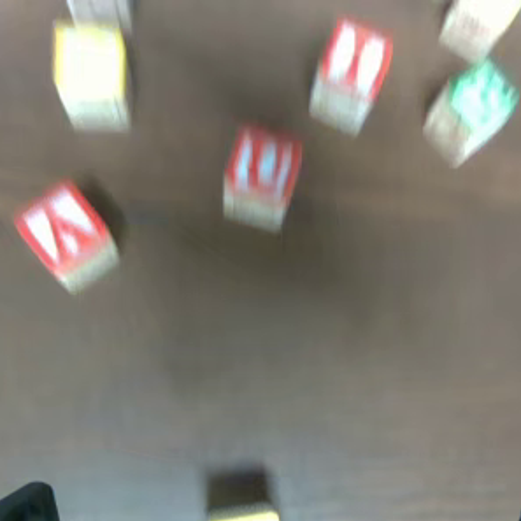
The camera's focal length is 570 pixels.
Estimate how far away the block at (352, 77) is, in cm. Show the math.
Real span ≈ 3.1 cm
Edges: (320, 64), (379, 89)
Apparent span = √((379 − 320)² + (89 − 64)²) = 64 px
Depth = focal length × real span ÷ apparent span = 570 × 3.1 ÷ 64 = 27.6 cm
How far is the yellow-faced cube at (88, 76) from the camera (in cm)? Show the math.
Real span ≈ 3.1 cm
Edges: (55, 76), (127, 76)
Apparent span = 127 − 55 = 72 px
Depth = focal length × real span ÷ apparent span = 570 × 3.1 ÷ 72 = 24.5 cm
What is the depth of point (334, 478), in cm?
26.9
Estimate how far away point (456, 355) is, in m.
0.29
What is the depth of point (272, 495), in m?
0.26
